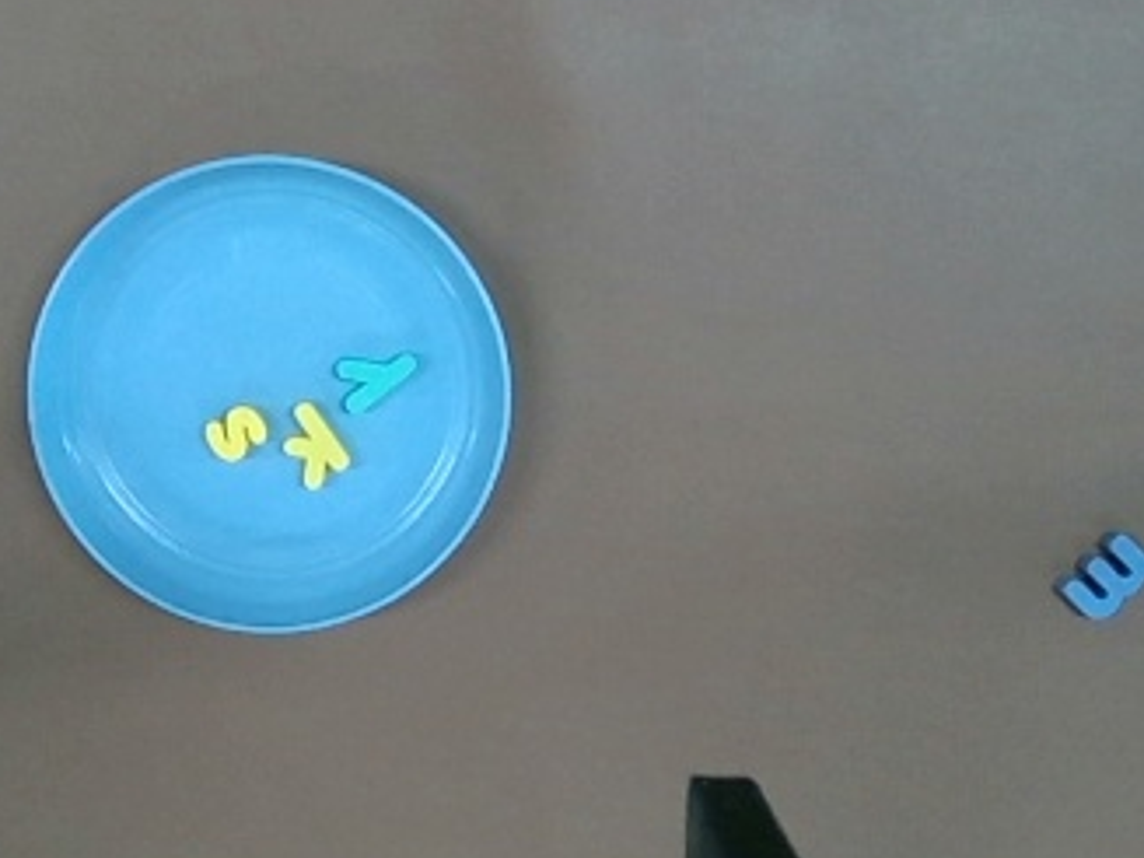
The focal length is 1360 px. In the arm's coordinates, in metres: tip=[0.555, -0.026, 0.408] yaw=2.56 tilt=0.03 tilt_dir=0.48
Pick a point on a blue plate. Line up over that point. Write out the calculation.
Blue plate: at (271, 386)
Where the gripper would land: (368, 335)
Offset right in the picture ≈ -0.041 m
Offset up in the picture ≈ -0.021 m
Picture right, in the arm's axes = (cos(yaw), sin(yaw)) = (cos(2.56), sin(2.56)) = (-0.836, 0.549)
Picture up, in the arm's axes = (-sin(yaw), cos(yaw)) = (-0.549, -0.836)
Move = offset right × picture right + offset up × picture up = -0.041 × (-0.836, 0.549) + (-0.021) × (-0.549, -0.836) = (0.046, -0.005) m
Target = tip + move = (0.555, -0.026) + (0.046, -0.005) = (0.601, -0.031) m
Length of the move = √(0.046² + (-0.005)²) = 0.046 m
Lined up before moving (within 0.02 m)? 0.046 ≥ 0.02, so no
